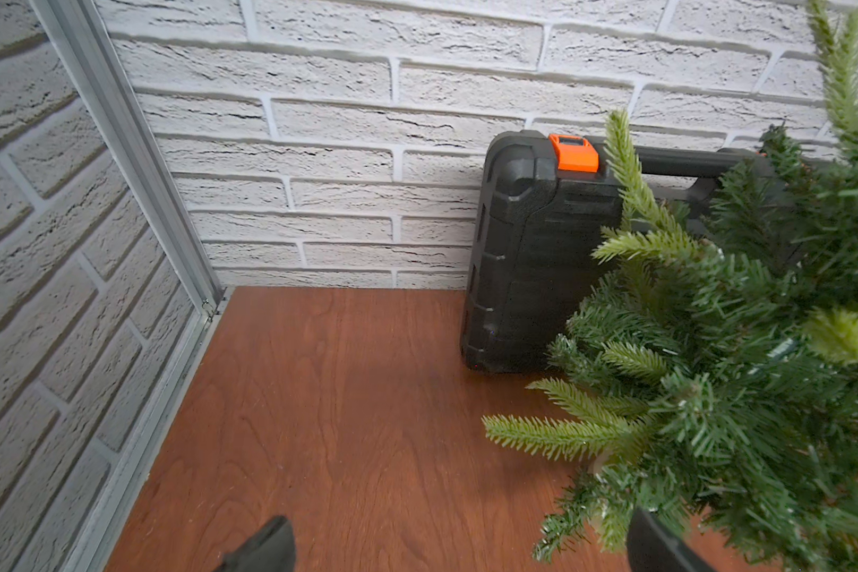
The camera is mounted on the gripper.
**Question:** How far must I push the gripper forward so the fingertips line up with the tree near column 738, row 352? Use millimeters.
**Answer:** roughly 118 millimeters

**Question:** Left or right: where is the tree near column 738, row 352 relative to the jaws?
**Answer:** right

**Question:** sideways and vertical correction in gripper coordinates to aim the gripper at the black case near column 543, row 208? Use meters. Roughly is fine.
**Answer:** right by 0.07 meters, up by 0.03 meters

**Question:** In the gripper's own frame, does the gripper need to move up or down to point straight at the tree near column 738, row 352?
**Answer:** down

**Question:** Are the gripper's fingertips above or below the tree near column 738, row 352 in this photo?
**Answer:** below

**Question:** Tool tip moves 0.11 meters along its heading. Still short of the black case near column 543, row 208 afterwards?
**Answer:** yes

